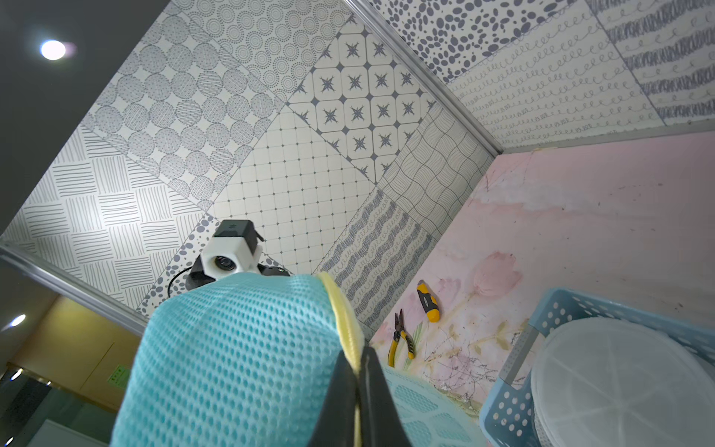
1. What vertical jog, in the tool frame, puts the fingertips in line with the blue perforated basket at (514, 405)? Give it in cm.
28cm down
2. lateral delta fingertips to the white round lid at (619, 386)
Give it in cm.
30cm to the right
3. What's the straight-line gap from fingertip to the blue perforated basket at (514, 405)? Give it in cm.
around 38cm
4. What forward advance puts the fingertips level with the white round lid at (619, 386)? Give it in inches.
around 4in
